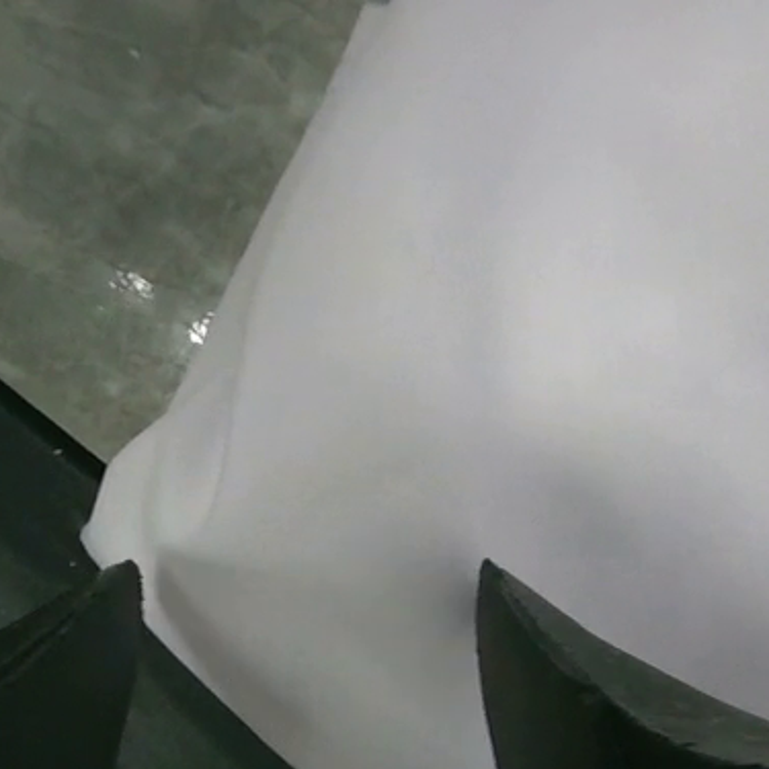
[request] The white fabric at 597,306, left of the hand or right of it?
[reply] Right
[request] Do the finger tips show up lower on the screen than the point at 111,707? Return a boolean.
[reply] False
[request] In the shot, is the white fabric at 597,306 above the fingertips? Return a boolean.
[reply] True
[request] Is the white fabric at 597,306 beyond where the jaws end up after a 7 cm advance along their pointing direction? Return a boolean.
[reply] False
